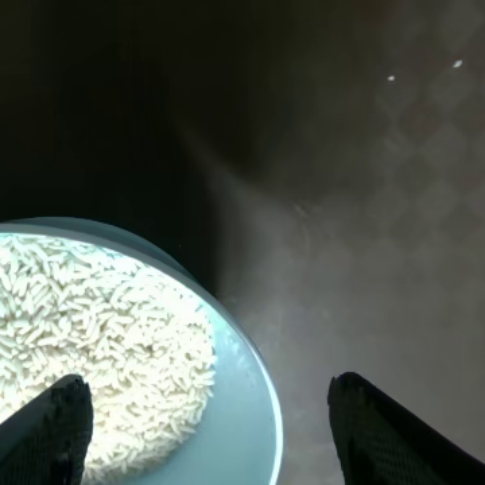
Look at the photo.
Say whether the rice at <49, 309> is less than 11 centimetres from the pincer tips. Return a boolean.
True
